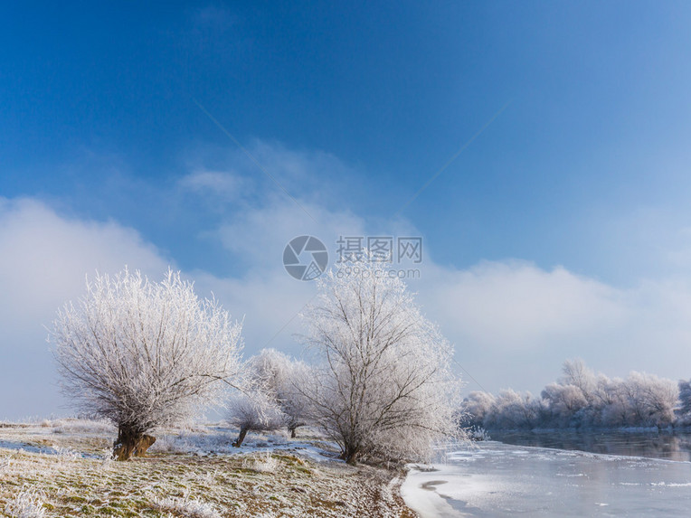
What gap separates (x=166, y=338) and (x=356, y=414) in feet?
35.5

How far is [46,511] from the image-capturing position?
639cm

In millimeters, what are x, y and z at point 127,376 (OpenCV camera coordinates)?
(-7600, 4148, 14659)

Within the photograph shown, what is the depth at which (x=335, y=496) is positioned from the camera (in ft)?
42.0

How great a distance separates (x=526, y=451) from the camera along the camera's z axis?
38007 mm

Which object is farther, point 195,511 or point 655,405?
point 655,405

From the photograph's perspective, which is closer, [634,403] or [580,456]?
[580,456]

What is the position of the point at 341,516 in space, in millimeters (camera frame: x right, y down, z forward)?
(-101, 6681, 10714)

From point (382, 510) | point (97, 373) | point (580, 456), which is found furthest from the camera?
point (580, 456)

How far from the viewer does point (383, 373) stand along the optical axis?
2205 cm

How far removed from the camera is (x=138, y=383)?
14478mm

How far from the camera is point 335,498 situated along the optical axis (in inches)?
494

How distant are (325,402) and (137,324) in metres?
11.4

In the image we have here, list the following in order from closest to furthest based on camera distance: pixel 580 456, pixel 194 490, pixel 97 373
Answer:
1. pixel 194 490
2. pixel 97 373
3. pixel 580 456

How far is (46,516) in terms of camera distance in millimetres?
6164

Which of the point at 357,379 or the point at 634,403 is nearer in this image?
the point at 357,379

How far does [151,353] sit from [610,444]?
156 feet

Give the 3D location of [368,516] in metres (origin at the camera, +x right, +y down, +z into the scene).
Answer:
(0.63, 7.00, 11.21)

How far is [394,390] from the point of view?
22064 mm

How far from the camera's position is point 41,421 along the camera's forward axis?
36758 millimetres

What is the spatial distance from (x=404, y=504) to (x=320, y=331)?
10.9m

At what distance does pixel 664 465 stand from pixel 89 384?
29.3 metres

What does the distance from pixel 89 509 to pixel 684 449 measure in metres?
41.7
